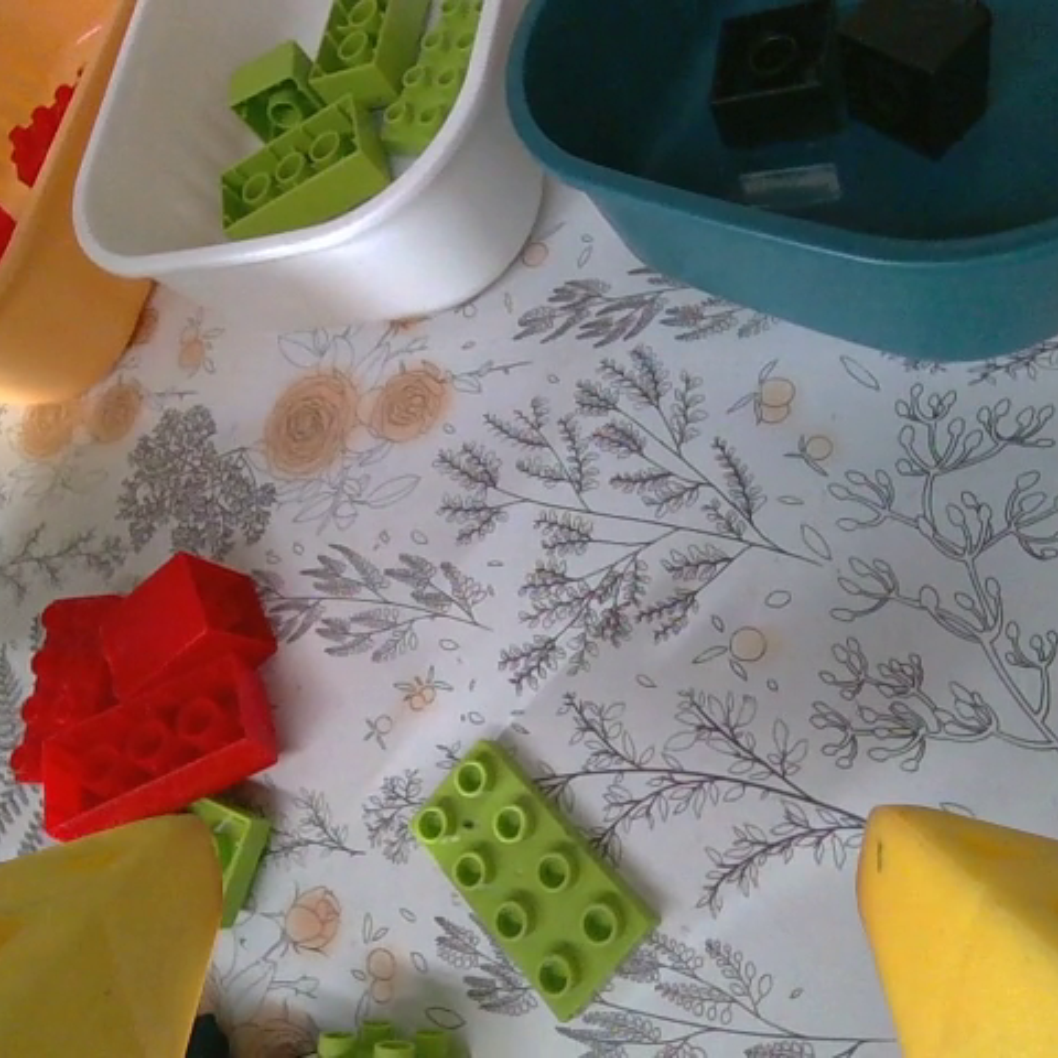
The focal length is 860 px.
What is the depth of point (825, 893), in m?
0.192
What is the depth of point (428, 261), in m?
0.257
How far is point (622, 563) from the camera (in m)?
0.238
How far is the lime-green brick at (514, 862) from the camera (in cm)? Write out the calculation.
Physical size ≈ 6.4 cm
Opposite edges: (443, 781), (614, 975)
Apparent size = √((614 - 443)² + (975 - 781)²) = 259 px
Depth = focal length · physical size / apparent size = 860 · 6.4 / 259 = 21.3 cm
